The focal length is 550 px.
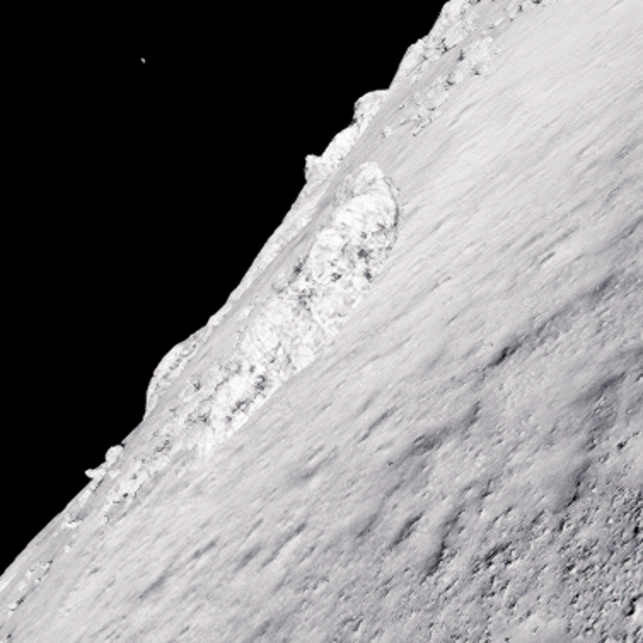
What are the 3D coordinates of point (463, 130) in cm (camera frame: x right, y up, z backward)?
(663, 895, -2414)

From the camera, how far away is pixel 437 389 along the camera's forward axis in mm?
11292

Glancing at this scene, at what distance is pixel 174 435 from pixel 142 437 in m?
5.97

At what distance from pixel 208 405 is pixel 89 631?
8.06 m

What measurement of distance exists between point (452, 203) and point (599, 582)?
15.8m

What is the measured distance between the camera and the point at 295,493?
12974 millimetres

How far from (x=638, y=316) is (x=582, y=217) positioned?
485 cm

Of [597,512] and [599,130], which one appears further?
[599,130]

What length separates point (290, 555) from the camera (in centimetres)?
1116

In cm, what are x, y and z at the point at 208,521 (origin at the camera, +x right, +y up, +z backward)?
(-298, -532, -1586)

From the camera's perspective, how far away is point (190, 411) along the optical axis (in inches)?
928

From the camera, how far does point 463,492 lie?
8.16 m

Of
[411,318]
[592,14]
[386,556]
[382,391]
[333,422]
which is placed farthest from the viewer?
[592,14]

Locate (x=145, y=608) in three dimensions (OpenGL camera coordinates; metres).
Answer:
(-4.33, -7.08, -15.01)

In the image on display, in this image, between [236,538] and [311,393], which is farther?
[311,393]

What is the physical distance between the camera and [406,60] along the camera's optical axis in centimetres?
5277

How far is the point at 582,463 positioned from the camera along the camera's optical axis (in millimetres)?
6627

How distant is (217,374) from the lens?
78.8ft

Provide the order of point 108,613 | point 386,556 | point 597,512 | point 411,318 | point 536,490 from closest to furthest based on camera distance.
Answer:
point 597,512, point 536,490, point 386,556, point 411,318, point 108,613

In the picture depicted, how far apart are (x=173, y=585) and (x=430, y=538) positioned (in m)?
9.08

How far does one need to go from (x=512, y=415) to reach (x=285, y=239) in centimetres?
2686

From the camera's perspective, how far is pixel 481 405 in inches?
376

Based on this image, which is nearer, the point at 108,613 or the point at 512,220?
the point at 512,220
